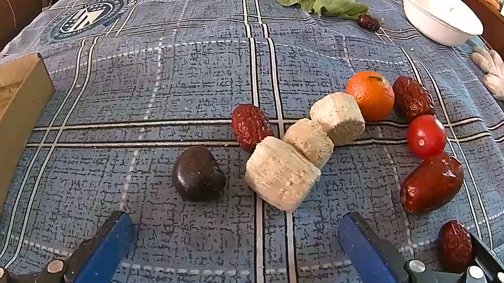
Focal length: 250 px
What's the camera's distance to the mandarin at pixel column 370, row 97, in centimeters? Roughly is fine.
14

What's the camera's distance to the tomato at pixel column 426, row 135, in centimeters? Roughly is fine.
12

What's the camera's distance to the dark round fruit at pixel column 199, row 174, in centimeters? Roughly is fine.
11

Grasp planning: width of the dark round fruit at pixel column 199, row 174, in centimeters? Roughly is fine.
2

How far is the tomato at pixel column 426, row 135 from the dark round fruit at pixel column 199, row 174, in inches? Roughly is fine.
5

